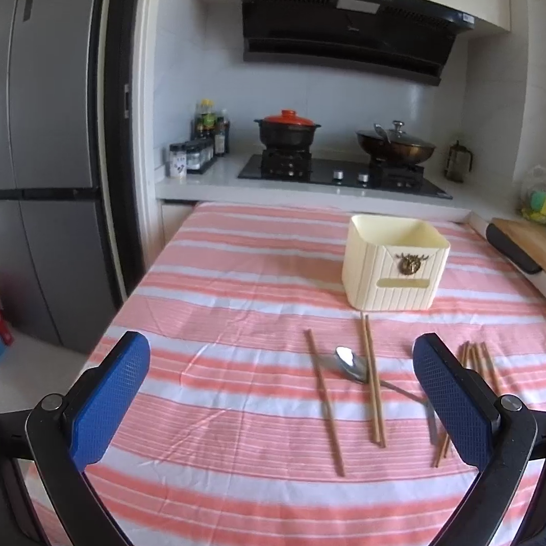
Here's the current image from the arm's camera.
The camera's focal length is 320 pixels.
Nearer to camera: the striped cloth near x=215, y=473, or the chopstick near x=312, y=344?
A: the striped cloth
B: the chopstick

A

How wide must the gripper open to fit around the pot near x=286, y=129?
A: 122 mm
B: 202 mm

B

Which of the cream utensil box near x=394, y=256 and the fridge near x=48, y=42 is at the greater distance from the camera?
A: the fridge
B: the cream utensil box

A

